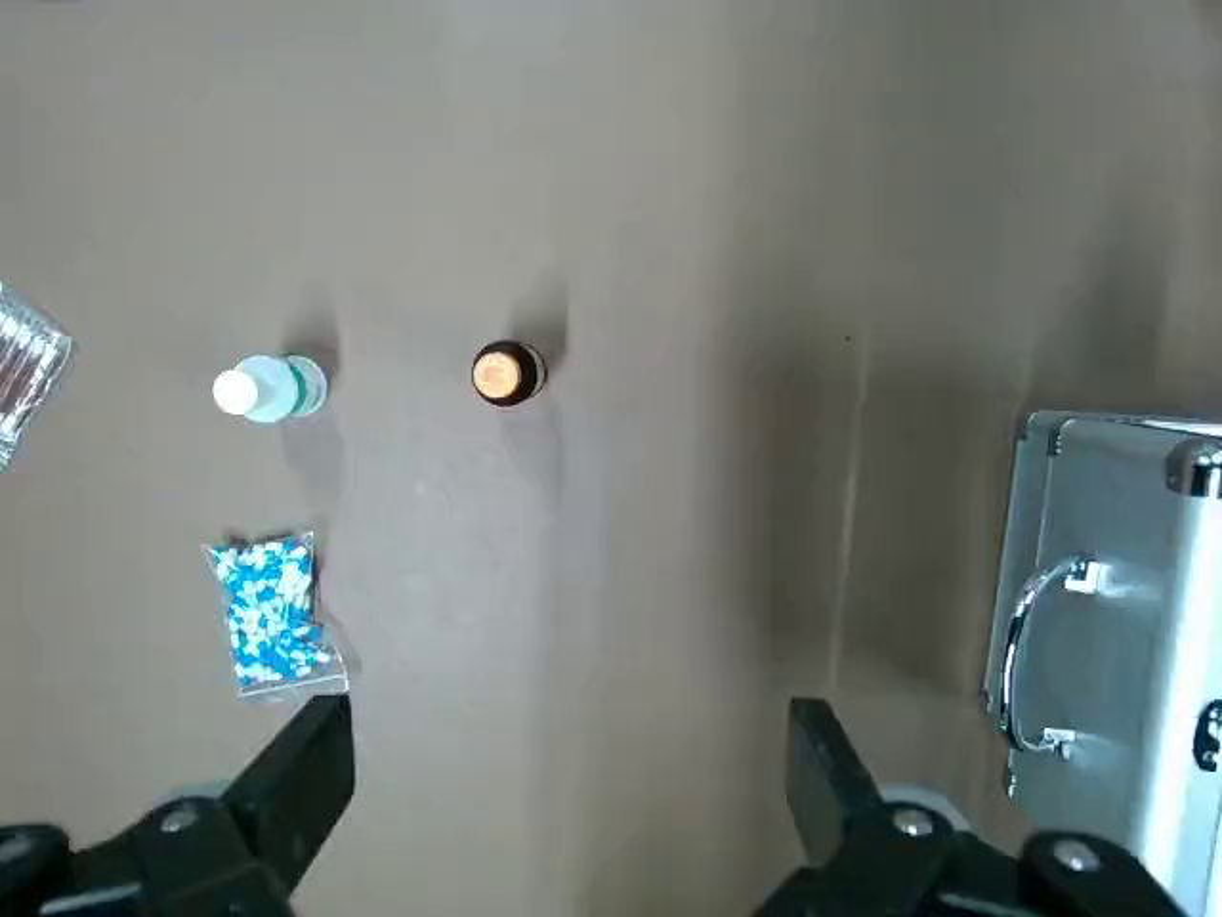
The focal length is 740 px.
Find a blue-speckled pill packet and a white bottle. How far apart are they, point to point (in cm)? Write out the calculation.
Blue-speckled pill packet: at (281, 654), depth ≈ 59.7 cm
White bottle: at (264, 390), depth ≈ 48.8 cm
Difference across the image ≈ 20.5 cm
Depth difference = 59.7 - 48.8 = 10.9 cm
Distance = sqrt(difference across the image^2 + depth difference^2) = sqrt(20.5^2 + 10.9^2) = 23.2 cm
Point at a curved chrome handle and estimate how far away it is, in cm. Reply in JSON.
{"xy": [1075, 572], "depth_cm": 39.5}
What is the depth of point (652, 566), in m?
0.589
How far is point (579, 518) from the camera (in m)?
0.585
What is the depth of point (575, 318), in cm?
56.2
